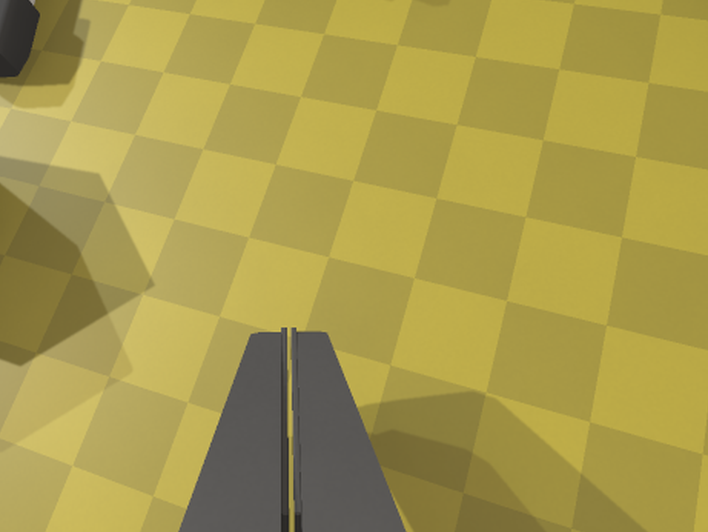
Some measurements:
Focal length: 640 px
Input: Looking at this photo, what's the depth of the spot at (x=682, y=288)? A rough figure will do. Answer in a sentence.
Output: Its depth is about 12 cm.
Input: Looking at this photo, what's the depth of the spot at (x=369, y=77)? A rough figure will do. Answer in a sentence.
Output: Its depth is about 14 cm.
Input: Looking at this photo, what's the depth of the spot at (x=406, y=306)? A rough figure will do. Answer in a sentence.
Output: Its depth is about 13 cm.
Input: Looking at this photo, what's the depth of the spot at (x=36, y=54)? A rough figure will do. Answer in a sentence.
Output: Its depth is about 16 cm.
